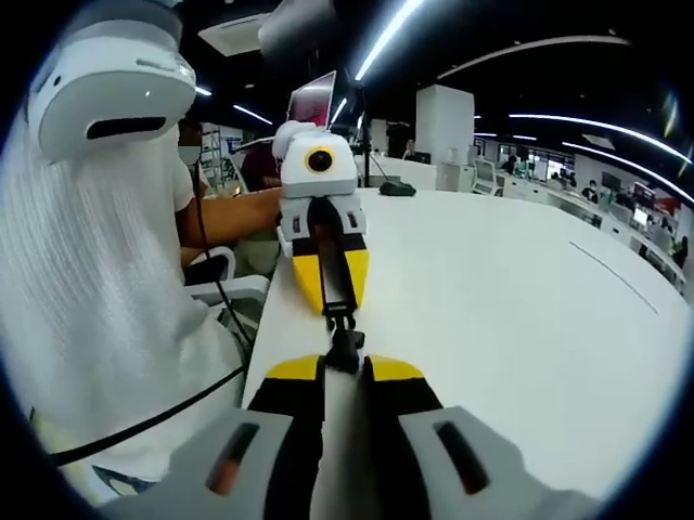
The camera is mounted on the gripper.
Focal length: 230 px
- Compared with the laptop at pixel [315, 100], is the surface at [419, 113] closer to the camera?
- nope
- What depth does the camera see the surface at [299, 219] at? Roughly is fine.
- ~21 cm
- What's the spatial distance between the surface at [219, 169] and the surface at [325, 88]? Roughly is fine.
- ~531 cm
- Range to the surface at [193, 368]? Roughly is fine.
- ~16 cm
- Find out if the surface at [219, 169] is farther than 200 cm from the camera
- yep
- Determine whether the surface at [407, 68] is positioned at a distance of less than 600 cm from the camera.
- yep
